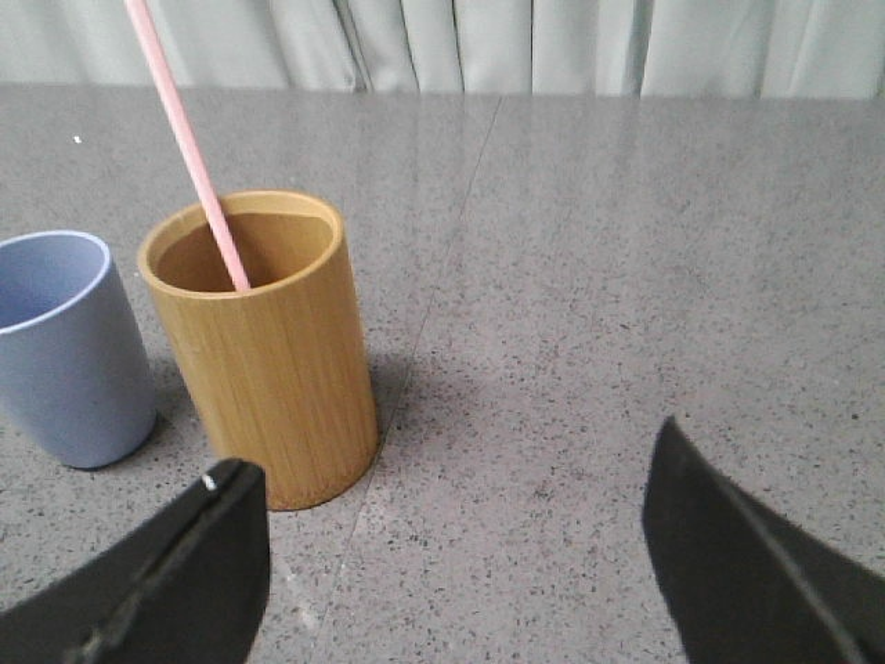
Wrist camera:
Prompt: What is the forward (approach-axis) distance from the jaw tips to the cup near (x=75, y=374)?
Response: 182 millimeters more.

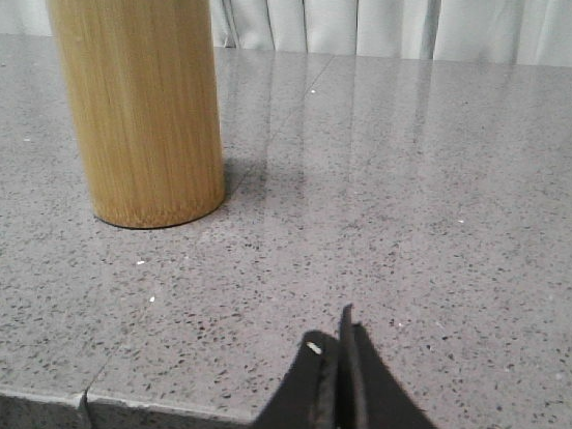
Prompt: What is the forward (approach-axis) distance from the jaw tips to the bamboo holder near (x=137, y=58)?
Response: 165 millimeters more.

